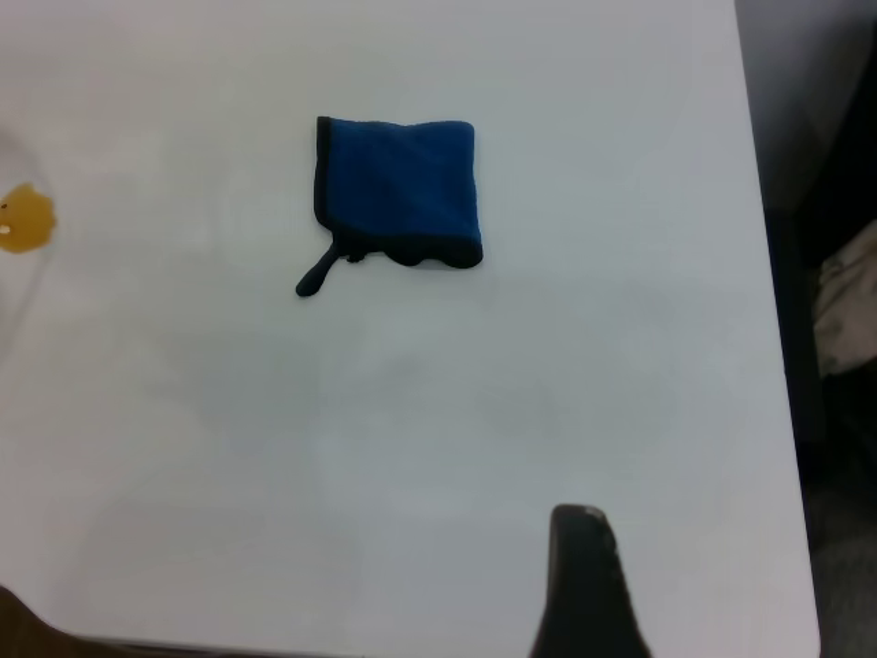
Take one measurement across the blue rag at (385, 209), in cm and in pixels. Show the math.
Real span: about 11.0 cm
Opposite edges: (316, 207), (476, 213)
Apparent span = sqrt((476 - 316)^2 + (213 - 207)^2) = 160 px
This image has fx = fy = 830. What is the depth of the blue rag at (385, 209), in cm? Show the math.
Distance = focal length * real span / apparent span = 830 * 11.0 / 160 = 57.1 cm
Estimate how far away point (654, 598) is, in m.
0.469
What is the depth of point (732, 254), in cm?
57.1
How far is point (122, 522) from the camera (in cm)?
47.7
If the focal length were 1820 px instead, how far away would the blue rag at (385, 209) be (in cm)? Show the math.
Distance = focal length * real span / apparent span = 1820 * 11.0 / 160 = 125.1 cm
